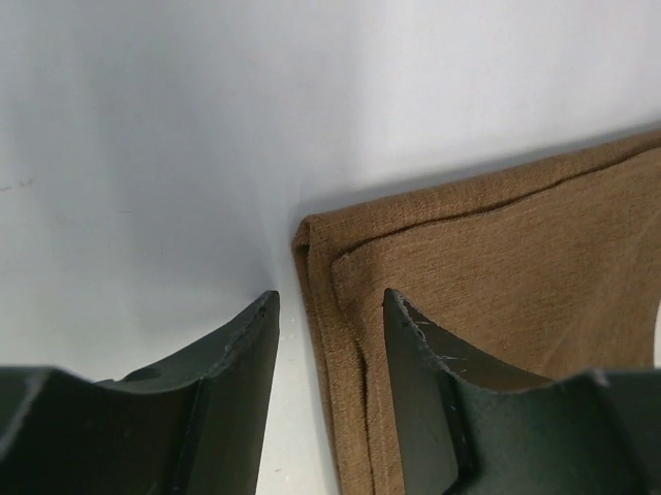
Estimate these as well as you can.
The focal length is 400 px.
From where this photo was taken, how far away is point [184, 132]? 0.118 m
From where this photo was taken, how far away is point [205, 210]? 0.127 m
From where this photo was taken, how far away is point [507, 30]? 0.152 m
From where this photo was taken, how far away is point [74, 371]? 0.127 m
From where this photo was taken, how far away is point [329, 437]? 0.179 m
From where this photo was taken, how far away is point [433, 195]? 0.157 m
